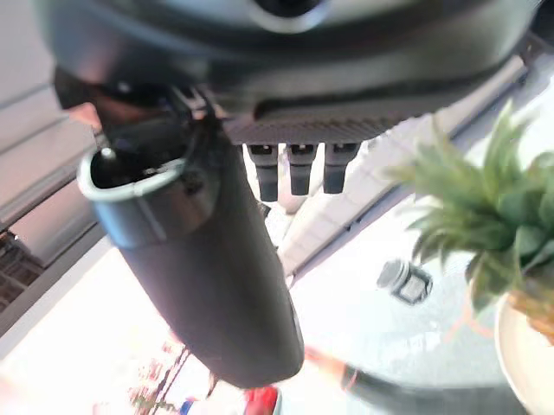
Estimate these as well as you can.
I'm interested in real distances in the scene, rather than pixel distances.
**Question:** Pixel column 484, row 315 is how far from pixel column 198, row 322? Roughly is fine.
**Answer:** ~13 inches

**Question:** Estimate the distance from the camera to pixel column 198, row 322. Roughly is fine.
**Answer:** I'd say 3 inches.

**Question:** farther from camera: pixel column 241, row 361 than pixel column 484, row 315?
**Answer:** No.

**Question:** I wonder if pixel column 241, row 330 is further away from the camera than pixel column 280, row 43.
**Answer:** Yes.

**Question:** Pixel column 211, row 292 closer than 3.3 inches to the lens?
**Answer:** Yes.

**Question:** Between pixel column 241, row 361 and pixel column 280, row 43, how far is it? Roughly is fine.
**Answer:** The distance is about 3 inches.

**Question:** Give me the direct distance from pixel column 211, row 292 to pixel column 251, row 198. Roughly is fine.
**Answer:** About 1 inch apart.

